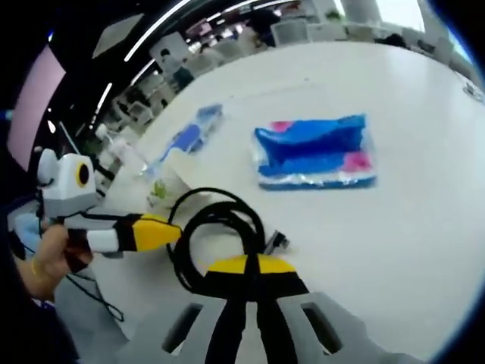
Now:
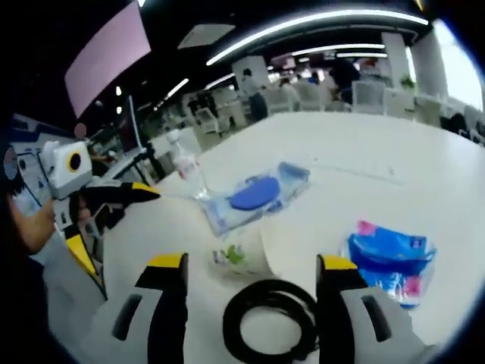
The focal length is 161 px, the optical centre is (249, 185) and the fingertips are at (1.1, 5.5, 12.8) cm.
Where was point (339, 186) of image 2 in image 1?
[254, 106]
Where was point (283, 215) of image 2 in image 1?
[206, 149]
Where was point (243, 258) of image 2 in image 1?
[165, 188]
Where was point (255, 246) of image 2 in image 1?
[169, 172]
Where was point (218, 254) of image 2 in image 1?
[150, 197]
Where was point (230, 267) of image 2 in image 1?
[161, 203]
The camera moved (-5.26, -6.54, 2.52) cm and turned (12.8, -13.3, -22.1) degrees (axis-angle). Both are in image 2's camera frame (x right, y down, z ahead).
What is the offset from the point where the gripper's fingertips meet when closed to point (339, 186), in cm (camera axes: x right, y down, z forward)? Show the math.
In image 1: (254, 106)
Lens distortion: too large to triangulate
Estimated depth ≈ 28.0 cm
Right of the camera ≈ 17.6 cm
Down from the camera ≈ 0.2 cm
Offset = (right, down, depth) - fingertips = (17.6, 0.2, 28.0) - (1.1, 5.5, 12.8) = (16.5, -5.3, 15.2) cm
If I closed now, would that point be between the fingertips? no
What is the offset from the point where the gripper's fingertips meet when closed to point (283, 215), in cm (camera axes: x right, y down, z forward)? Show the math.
In image 1: (206, 149)
Lens distortion: too large to triangulate
Estimated depth ≈ 26.5 cm
Right of the camera ≈ 5.8 cm
Down from the camera ≈ 5.2 cm
Offset = (right, down, depth) - fingertips = (5.8, 5.2, 26.5) - (1.1, 5.5, 12.8) = (4.7, -0.3, 13.7) cm
If I closed now, would that point be between the fingertips? no
